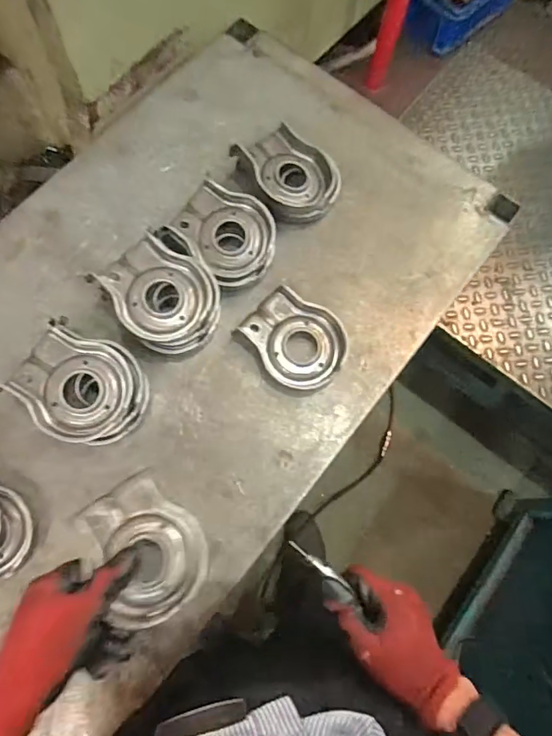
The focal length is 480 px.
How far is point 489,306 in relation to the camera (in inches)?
42.72

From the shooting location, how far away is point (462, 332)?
3.493 feet

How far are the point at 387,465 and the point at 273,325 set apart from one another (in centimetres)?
84.4

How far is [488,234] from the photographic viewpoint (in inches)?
24.35

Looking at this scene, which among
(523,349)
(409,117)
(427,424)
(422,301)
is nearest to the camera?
(422,301)

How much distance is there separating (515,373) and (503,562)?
17.74 inches

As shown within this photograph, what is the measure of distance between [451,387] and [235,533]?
0.98 metres

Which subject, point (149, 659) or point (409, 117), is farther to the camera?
point (409, 117)

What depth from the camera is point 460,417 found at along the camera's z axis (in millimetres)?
1347

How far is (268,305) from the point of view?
57.3 centimetres

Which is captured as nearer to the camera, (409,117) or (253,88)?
(253,88)

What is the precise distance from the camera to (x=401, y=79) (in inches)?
48.34

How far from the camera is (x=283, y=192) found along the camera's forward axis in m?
0.61

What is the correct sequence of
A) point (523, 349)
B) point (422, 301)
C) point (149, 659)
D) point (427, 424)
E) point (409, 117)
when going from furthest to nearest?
point (427, 424) > point (409, 117) > point (523, 349) > point (422, 301) > point (149, 659)

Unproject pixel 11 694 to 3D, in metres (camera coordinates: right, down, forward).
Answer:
(-0.179, 0.220, 0.321)

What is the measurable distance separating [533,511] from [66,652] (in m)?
1.09

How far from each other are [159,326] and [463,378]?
3.305 feet

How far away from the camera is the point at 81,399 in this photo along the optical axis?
51.5 cm

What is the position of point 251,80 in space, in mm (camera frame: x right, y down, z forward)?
(-34, -402, 666)

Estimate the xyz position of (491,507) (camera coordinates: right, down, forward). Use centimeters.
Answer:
(56.2, 36.4, 124.2)

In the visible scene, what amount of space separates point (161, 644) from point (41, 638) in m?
0.16

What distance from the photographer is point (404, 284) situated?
599 millimetres

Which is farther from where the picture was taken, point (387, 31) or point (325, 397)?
point (387, 31)
